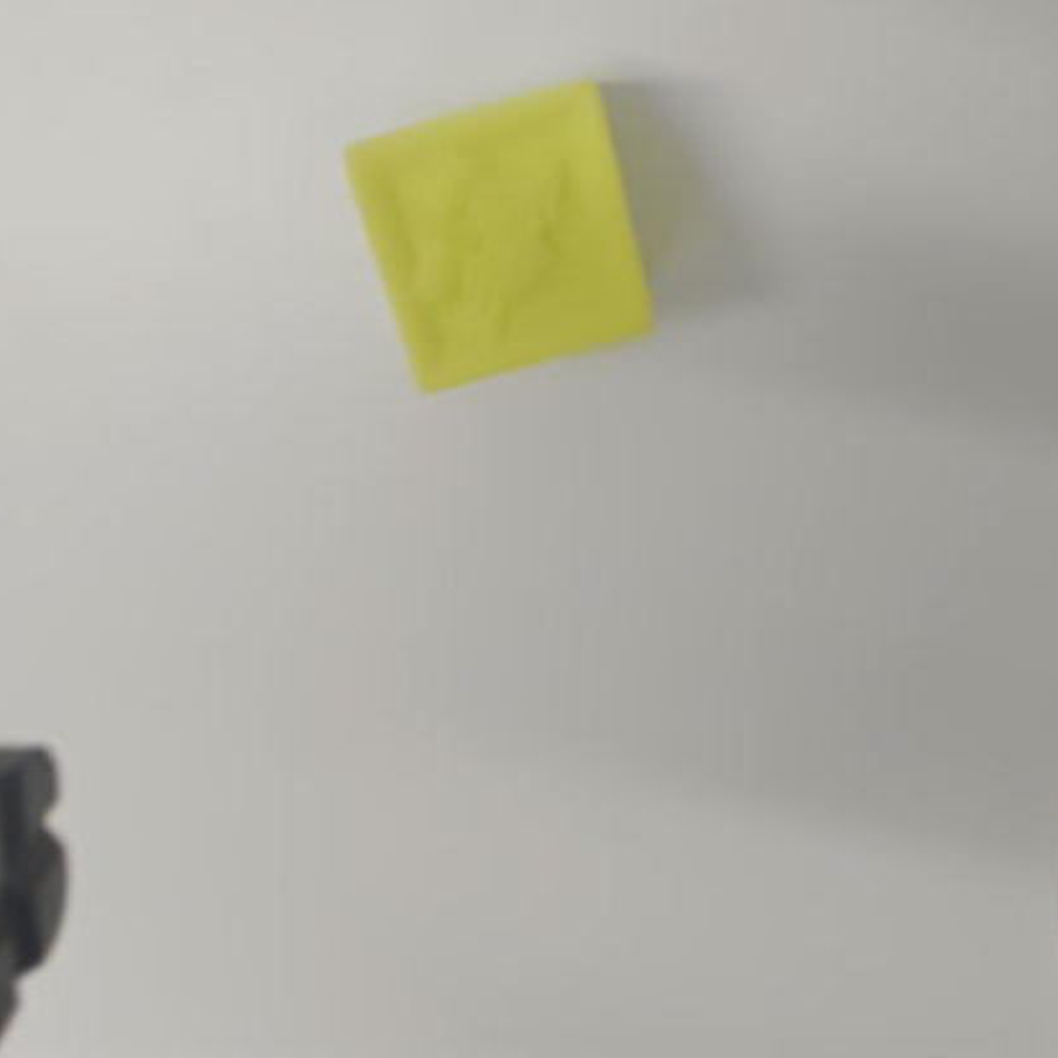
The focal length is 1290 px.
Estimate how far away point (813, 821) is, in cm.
35.9
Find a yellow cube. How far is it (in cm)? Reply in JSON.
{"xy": [494, 208], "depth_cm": 27.2}
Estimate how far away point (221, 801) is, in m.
0.364
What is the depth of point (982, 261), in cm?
32.2
